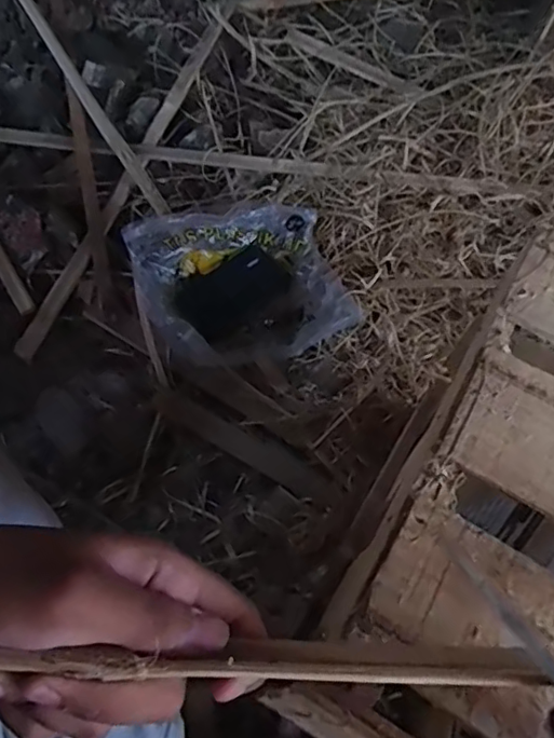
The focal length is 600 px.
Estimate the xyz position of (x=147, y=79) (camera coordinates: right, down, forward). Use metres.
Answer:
(-0.218, -0.487, 1.017)

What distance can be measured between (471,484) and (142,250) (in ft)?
1.65

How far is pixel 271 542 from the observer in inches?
26.93

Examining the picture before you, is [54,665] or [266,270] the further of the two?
[266,270]

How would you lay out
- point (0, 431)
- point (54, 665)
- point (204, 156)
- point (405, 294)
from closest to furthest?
point (54, 665) < point (0, 431) < point (405, 294) < point (204, 156)

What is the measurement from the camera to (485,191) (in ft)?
2.90

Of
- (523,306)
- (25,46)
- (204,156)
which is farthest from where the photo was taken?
(25,46)

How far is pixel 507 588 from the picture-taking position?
0.32m

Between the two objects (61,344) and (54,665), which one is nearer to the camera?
(54,665)

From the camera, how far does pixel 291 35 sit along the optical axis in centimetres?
108.2

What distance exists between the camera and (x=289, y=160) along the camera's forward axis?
91.6cm

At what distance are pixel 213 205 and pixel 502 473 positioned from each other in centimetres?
67.7

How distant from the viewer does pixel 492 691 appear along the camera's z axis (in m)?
0.29

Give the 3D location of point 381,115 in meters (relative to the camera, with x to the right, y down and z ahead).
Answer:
(0.163, -0.393, 0.940)

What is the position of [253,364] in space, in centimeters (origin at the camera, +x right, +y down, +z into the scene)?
(-3.1, -0.6, 77.8)

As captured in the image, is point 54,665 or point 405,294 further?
point 405,294

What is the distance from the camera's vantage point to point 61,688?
0.690 ft

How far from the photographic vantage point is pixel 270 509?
70.1cm

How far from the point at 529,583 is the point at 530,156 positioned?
2.403 feet

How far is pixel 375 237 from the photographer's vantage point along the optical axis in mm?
858

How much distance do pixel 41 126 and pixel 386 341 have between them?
659 millimetres

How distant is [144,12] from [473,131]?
633mm

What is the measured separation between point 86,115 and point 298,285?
1.384 ft
